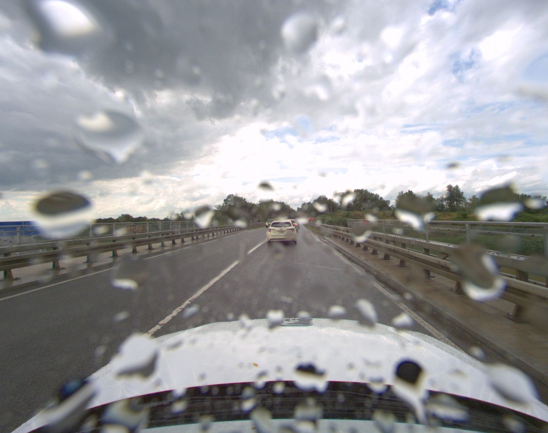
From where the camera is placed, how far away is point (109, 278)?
724 centimetres

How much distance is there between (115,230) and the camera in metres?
16.2

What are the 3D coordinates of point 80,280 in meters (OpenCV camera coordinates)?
(-4.87, 1.60, 7.16)

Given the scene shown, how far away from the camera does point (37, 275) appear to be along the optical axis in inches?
302

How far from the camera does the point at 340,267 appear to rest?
318 inches

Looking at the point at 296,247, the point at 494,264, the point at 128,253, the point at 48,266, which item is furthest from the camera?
the point at 296,247

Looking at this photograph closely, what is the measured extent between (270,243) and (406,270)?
925 centimetres

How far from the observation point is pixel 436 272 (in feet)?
16.8

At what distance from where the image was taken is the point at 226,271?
790cm

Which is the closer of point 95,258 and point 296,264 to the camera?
point 296,264

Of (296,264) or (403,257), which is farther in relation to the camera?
(296,264)

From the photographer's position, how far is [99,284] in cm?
674

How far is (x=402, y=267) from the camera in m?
7.33

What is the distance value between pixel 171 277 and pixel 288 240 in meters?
8.85

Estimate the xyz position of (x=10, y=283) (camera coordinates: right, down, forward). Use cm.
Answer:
(-605, 153, 660)

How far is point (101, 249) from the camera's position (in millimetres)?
10010

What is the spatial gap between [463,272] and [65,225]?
49.5 feet

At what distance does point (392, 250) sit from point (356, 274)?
150 centimetres

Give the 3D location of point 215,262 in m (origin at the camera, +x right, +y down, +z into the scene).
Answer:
(-2.00, 1.59, 9.56)

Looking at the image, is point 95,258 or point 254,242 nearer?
point 95,258

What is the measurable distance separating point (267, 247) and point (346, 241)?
182 inches

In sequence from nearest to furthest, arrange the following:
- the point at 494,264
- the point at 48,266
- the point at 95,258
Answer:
the point at 494,264
the point at 48,266
the point at 95,258

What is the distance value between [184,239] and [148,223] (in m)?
2.70
